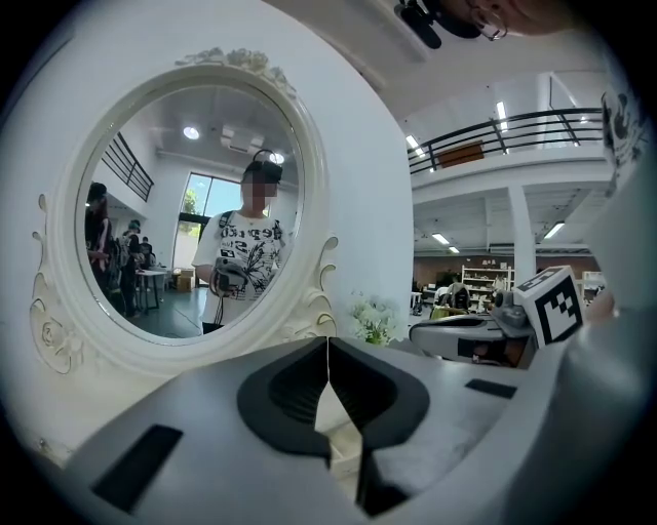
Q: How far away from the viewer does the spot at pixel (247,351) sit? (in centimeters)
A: about 22.9 centimeters
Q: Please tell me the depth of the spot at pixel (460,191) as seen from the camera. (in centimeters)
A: about 200.4 centimeters
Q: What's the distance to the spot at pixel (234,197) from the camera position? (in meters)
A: about 0.264 meters
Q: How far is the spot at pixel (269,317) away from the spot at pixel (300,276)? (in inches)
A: about 3.7 inches
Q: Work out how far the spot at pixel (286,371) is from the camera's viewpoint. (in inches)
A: about 2.6 inches
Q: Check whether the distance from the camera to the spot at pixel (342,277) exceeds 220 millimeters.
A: yes
